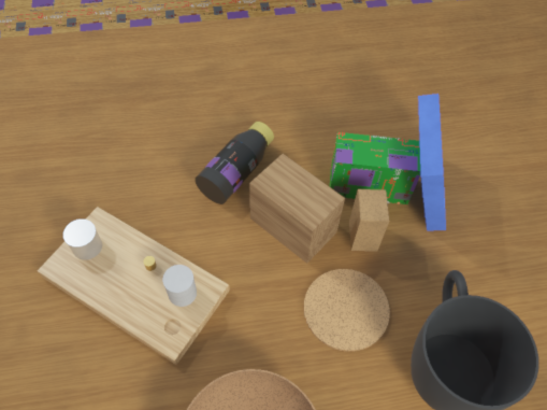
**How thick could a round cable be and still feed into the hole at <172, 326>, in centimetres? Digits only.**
1.6

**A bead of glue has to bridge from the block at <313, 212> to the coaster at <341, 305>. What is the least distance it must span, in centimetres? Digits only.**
2.1

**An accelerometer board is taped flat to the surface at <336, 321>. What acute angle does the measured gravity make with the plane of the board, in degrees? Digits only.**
90

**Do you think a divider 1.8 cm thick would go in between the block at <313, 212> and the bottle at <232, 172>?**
yes

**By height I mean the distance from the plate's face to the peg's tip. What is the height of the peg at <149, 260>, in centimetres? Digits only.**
1.2

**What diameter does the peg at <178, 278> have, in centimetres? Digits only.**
2.9

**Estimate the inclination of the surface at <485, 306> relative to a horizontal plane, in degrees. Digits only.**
88

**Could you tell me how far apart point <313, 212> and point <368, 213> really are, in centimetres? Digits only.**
5.6

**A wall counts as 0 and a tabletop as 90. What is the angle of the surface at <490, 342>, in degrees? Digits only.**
10

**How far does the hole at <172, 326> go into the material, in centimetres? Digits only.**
0.3

